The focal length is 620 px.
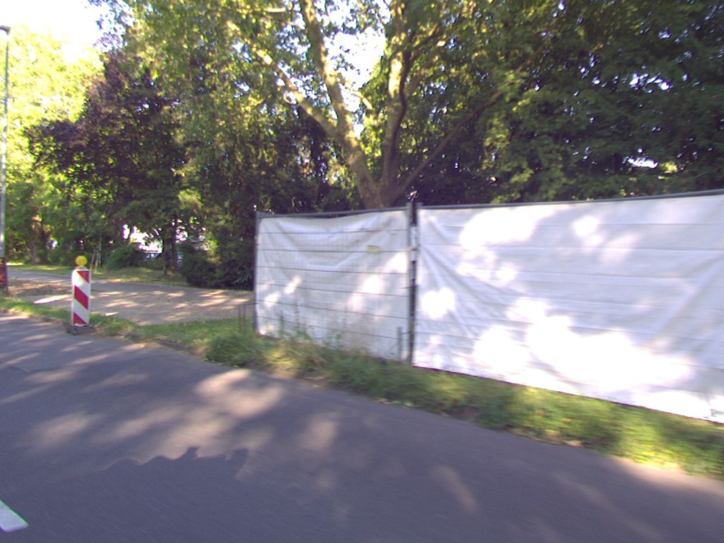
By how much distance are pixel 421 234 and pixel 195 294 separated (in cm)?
1183

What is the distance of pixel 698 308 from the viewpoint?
4.77m

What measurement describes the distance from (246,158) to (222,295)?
10.3 meters

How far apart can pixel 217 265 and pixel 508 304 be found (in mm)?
19605

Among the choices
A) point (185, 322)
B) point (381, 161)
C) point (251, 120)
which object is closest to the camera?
point (185, 322)

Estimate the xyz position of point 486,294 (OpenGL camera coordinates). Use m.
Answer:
(1.30, -0.23, -6.40)

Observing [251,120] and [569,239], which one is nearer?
[569,239]

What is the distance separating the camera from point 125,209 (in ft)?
110

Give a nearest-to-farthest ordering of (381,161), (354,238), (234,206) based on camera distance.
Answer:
(354,238), (381,161), (234,206)

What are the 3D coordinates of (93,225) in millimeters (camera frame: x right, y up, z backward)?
(-16915, 2905, -41441)

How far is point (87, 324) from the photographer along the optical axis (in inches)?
472

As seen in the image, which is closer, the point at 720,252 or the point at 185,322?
the point at 720,252

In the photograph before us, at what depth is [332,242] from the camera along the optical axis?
27.1ft

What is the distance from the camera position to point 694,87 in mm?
12655

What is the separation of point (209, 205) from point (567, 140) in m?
17.5

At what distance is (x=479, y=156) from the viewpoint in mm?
20350

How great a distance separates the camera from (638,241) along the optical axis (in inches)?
203

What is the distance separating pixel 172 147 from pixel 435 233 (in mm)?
29168

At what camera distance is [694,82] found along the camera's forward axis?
11653 mm

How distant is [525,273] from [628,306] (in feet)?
3.69

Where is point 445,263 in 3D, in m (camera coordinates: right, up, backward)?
(0.92, 0.09, -6.80)

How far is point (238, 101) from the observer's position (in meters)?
25.8

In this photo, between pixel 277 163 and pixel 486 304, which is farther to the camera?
pixel 277 163
